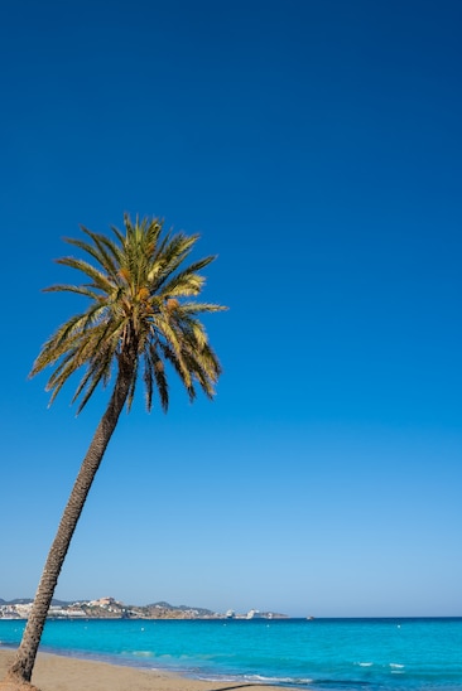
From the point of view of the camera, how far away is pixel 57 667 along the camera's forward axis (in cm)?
3573

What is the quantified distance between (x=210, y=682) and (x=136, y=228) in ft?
74.1

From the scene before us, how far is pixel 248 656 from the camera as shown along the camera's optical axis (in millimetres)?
56967

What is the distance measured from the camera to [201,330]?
19293mm

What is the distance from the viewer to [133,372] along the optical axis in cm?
1961

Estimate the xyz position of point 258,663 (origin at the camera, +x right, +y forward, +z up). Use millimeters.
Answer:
(2084, 48581, -24441)

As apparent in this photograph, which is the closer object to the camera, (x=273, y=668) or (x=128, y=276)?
(x=128, y=276)

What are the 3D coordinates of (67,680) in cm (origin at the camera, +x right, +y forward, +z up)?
(-760, 2926, -1556)

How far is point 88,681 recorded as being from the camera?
94.6ft

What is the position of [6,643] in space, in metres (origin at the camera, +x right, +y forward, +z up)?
(-23.68, 66.56, -31.52)

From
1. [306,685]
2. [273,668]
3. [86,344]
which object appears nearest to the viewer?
[86,344]

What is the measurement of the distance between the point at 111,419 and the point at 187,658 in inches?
1603

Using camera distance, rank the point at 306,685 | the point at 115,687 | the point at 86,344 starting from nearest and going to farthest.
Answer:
the point at 86,344 → the point at 115,687 → the point at 306,685

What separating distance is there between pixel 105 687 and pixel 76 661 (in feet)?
56.0

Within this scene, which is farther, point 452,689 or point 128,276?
point 452,689

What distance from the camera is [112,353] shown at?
1981 centimetres

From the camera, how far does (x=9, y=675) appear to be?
16.3m

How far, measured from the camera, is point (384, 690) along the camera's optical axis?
32.6 meters

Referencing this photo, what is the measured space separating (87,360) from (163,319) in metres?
2.68

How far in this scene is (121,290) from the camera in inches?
746

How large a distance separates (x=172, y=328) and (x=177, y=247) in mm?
2738

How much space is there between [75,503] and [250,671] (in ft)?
96.4

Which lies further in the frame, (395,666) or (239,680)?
(395,666)
